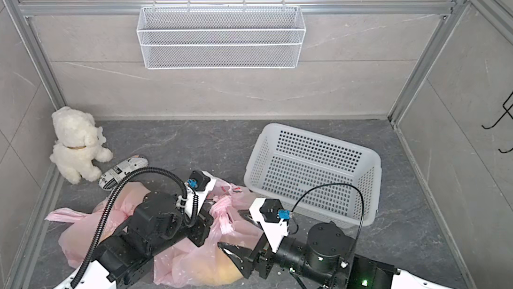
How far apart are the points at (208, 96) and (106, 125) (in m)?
0.381
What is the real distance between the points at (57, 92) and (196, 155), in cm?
51.5
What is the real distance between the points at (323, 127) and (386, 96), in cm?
24.4
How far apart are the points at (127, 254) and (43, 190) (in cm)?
68.5
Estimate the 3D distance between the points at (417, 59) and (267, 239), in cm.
86.6
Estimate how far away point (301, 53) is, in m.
0.922
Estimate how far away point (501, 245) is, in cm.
83.6
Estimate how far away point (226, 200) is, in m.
0.710
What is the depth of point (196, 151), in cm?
114.5
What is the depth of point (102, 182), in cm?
102.1
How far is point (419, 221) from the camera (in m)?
0.980
